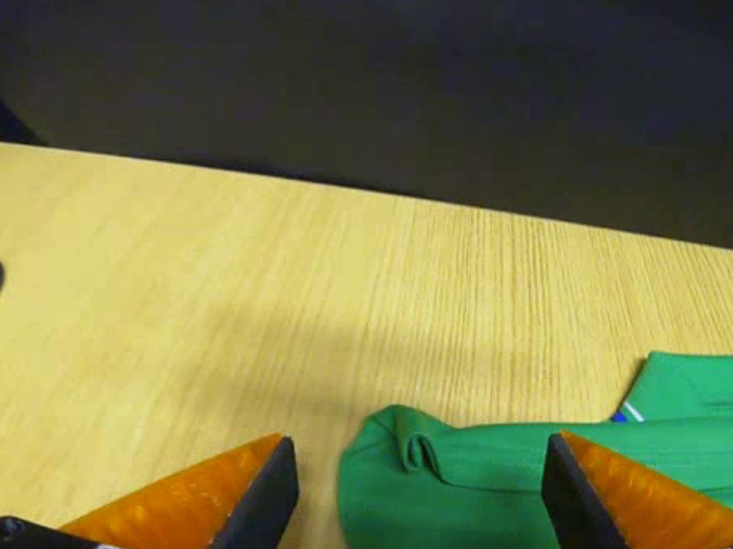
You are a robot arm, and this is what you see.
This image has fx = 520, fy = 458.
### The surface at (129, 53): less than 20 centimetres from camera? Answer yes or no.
No

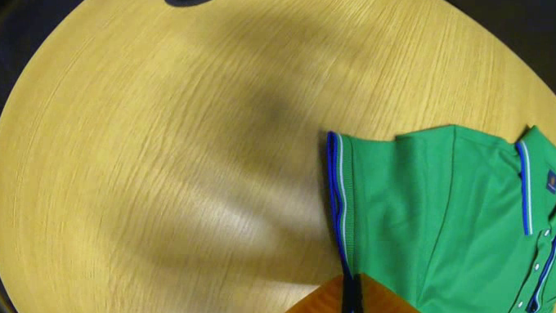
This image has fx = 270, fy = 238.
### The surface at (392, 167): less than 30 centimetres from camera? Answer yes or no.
Yes

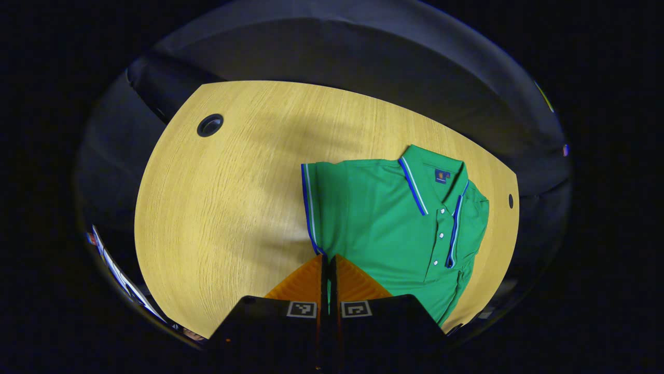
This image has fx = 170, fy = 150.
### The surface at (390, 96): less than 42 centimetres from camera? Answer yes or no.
Yes

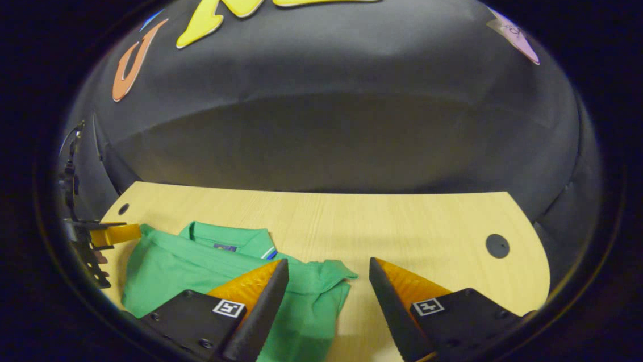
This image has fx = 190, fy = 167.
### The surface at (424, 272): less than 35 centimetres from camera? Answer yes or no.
Yes

